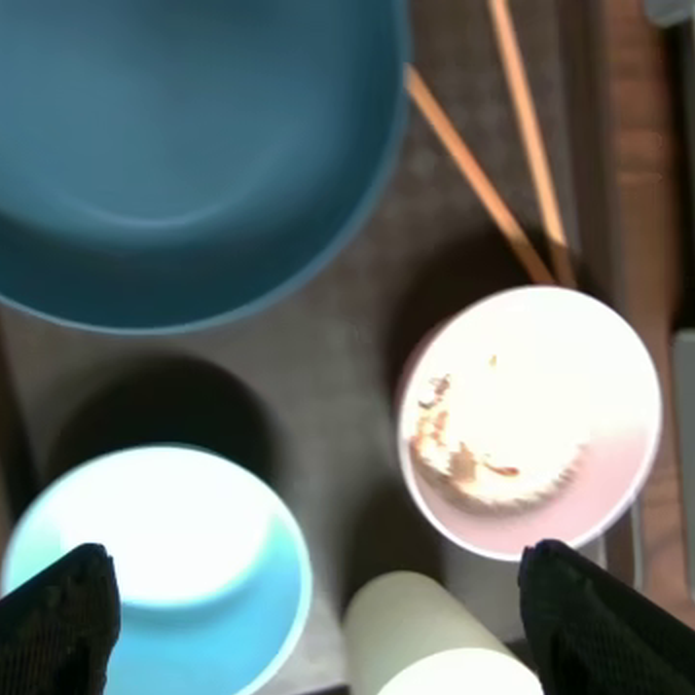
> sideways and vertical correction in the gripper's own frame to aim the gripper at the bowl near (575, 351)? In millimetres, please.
right: 118, down: 53
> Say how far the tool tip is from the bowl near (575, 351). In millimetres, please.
226
